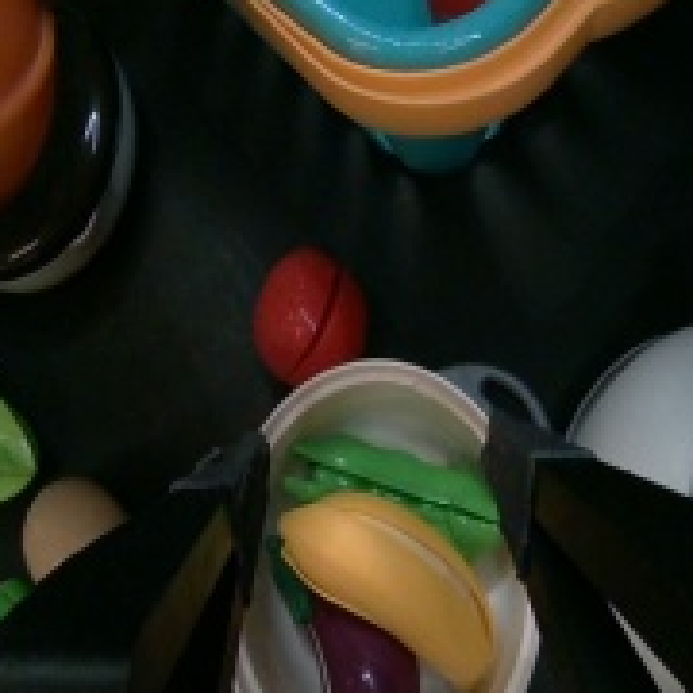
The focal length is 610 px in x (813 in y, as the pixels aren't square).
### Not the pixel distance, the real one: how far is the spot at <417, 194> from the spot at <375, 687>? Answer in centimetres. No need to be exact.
18 centimetres

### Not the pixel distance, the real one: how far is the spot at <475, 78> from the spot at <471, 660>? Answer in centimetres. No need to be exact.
16 centimetres

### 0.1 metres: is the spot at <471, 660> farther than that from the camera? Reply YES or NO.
YES

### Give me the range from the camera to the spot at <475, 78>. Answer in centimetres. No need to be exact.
20 centimetres

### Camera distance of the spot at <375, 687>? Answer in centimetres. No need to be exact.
23 centimetres

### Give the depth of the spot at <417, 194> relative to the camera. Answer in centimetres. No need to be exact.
31 centimetres

